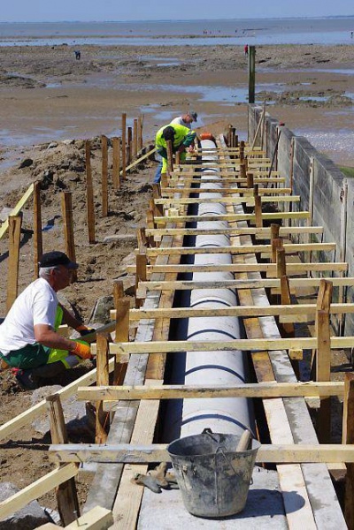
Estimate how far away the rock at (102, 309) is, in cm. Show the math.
Edges: (108, 295), (98, 324)
True size ≈ 33.0 cm
Size in pixels = √((108 − 98)² + (324 − 295)²) = 31 px
Focal length ≈ 830 px
Depth = focal length × true size / size in pixels = 830 × 33.0 / 31 = 883.5 cm
